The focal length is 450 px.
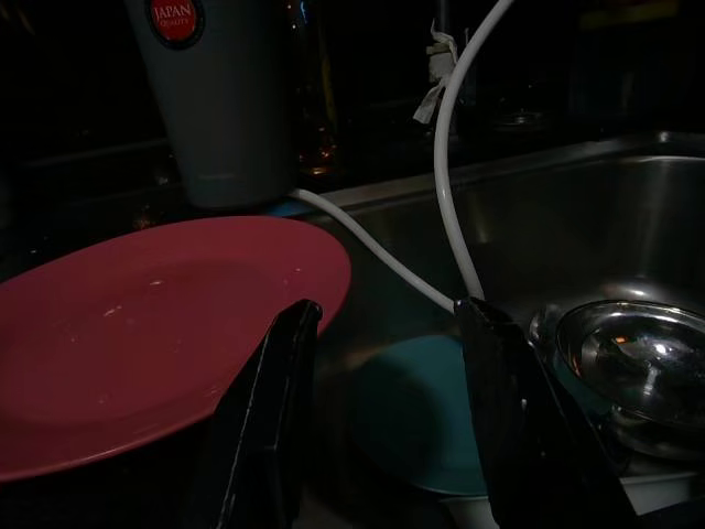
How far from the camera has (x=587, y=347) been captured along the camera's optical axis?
1.451ft

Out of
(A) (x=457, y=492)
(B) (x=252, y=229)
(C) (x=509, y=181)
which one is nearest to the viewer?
(B) (x=252, y=229)

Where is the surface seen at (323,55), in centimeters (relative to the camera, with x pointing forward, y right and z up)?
(44.7, -3.5, 20.5)

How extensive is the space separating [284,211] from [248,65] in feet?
0.446

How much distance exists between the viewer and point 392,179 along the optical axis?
48.7cm

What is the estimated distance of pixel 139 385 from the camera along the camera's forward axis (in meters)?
0.205

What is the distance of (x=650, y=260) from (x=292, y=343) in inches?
22.74

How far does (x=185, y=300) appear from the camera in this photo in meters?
0.270

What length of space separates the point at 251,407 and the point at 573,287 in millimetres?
563

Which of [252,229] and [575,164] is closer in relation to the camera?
[252,229]

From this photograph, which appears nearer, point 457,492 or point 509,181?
point 457,492

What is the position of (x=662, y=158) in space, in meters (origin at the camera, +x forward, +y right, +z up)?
(0.517, 0.347, 0.120)

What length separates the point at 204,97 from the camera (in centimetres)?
37.2

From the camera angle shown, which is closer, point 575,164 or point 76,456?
point 76,456

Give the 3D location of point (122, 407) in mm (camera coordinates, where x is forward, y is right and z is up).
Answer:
(192, -100, -61)

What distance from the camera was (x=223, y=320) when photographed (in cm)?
24.5

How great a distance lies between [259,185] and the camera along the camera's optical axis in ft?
1.363

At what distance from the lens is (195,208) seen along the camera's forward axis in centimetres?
43.4

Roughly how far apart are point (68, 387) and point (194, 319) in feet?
0.215

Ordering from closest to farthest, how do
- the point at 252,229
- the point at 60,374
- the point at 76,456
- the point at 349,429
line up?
the point at 76,456, the point at 60,374, the point at 252,229, the point at 349,429

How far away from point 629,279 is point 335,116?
0.401 m

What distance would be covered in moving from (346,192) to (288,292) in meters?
0.247

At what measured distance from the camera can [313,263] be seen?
25.2 cm
